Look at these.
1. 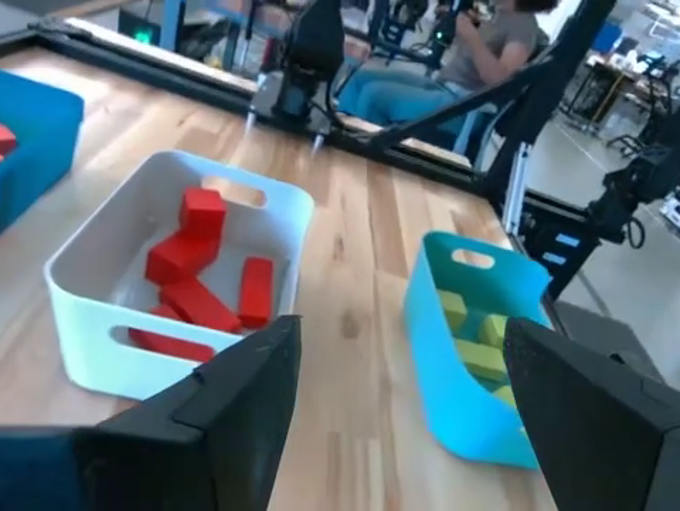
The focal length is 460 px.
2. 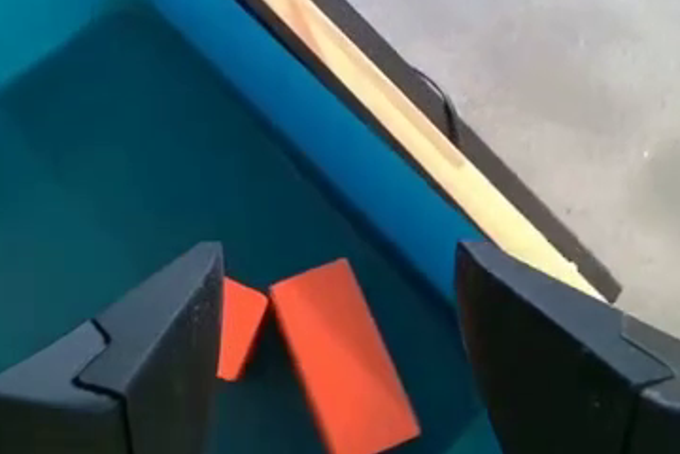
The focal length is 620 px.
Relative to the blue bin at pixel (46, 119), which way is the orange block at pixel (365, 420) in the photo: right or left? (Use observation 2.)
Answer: right
